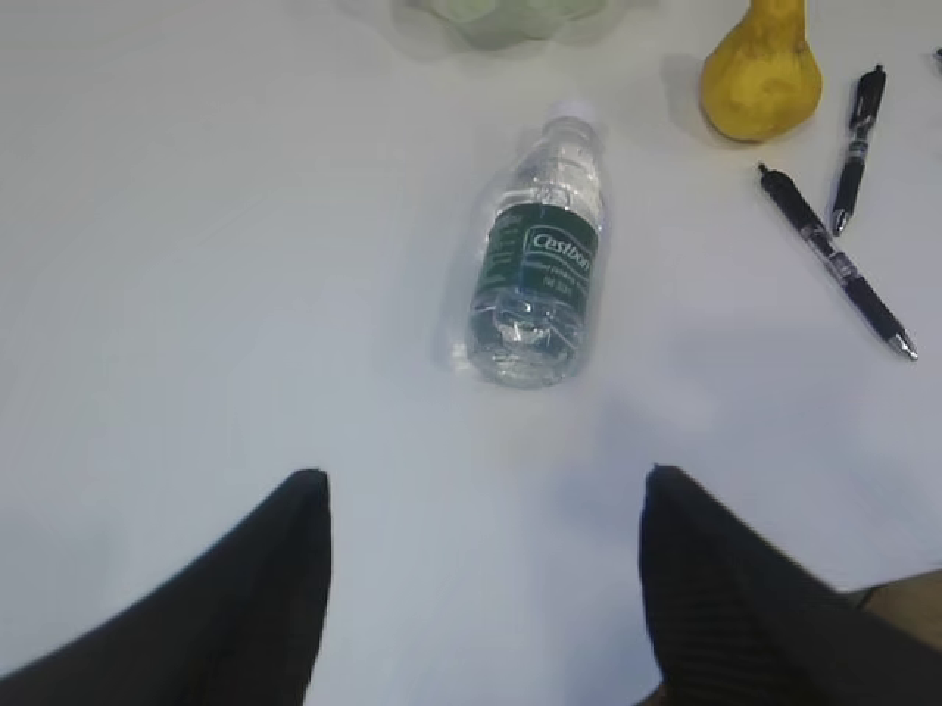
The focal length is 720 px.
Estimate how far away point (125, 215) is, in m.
0.461
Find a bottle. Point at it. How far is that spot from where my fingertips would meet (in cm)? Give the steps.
Where the fingertips would meet: pixel (484, 520), depth ~ 12.0 cm
Bottle: pixel (537, 274), depth ~ 36.4 cm
Ahead = object depth - fingertip depth = 36.4 - 12.0 = 24.4 cm
Right of the fingertips ~ 3.1 cm
Down from the fingertips ~ -6.0 cm
Distance = sqrt(ahead**2 + right**2 + down**2) = sqrt(24.4**2 + 3.1**2 + (-6.0)**2) = 25.3 cm
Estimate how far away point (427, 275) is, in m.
0.434
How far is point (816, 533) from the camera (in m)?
0.360
